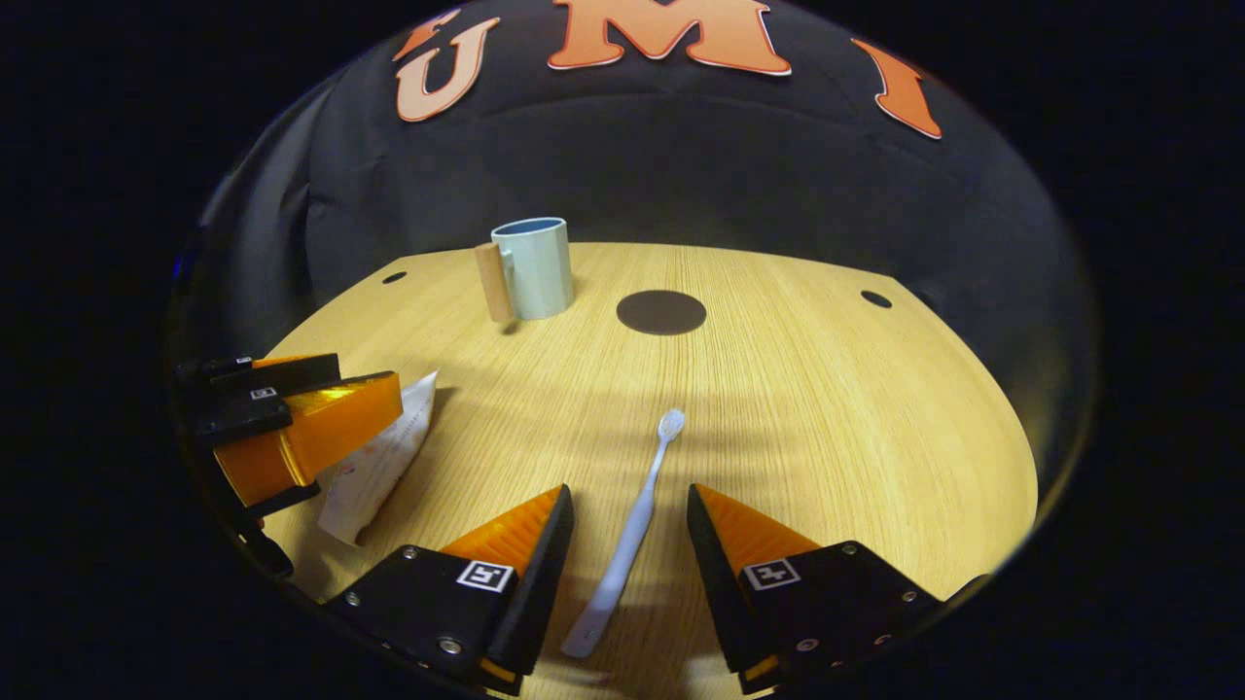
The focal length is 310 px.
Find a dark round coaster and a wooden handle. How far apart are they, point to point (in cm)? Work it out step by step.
Dark round coaster: pixel (658, 312), depth ≈ 32.1 cm
Wooden handle: pixel (486, 251), depth ≈ 23.3 cm
Difference across the image ≈ 16.2 cm
Depth difference = 32.1 − 23.3 = 8.8 cm
Distance = √(difference across the image² + depth difference²) = √(16.2² + 8.8²) = 18.4 cm
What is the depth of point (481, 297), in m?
0.37
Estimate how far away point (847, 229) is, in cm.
39.2
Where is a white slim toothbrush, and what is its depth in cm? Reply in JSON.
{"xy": [616, 577], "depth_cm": 11.6}
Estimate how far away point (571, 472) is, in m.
0.18
